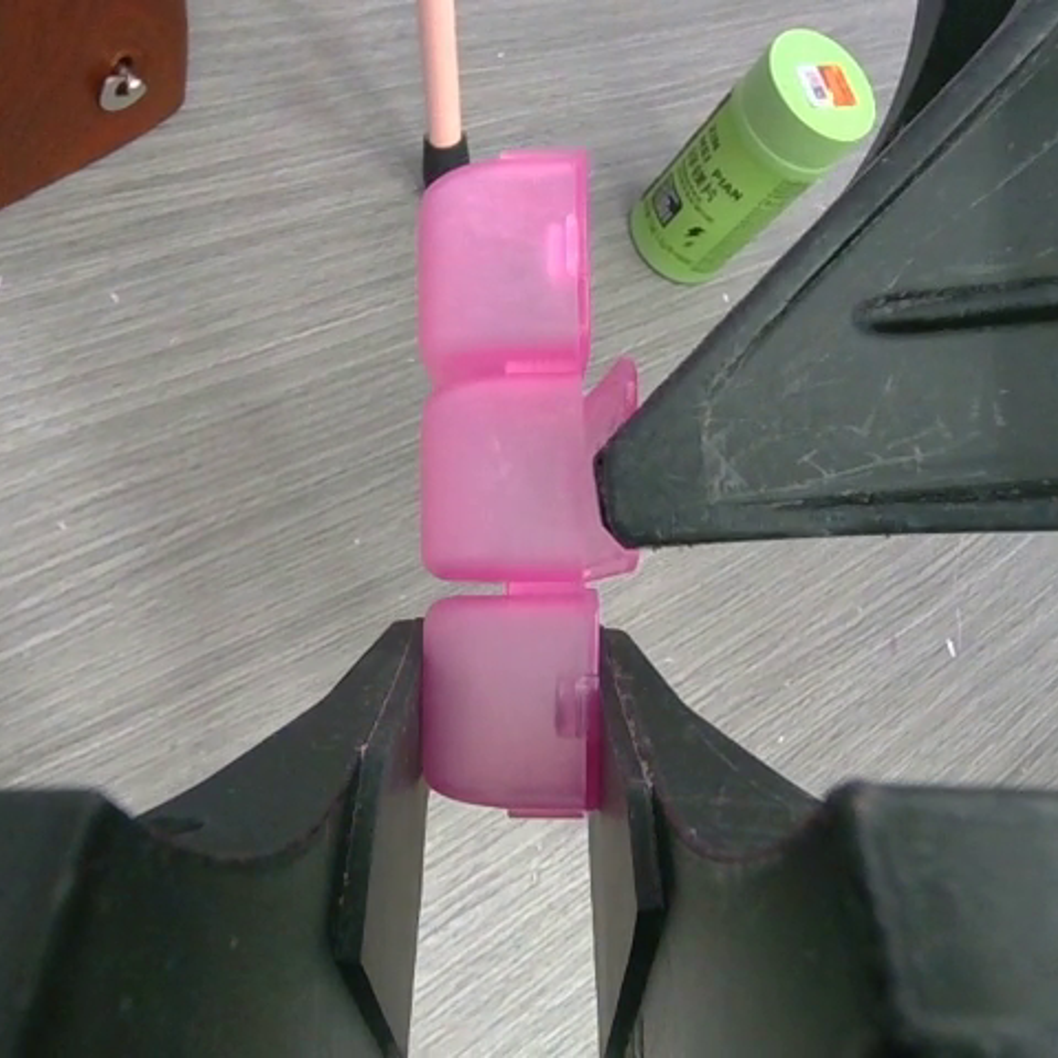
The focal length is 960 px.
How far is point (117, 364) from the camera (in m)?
0.329
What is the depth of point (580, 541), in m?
0.119
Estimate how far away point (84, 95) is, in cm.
31.6
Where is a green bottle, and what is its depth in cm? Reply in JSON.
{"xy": [796, 115], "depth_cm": 34.5}
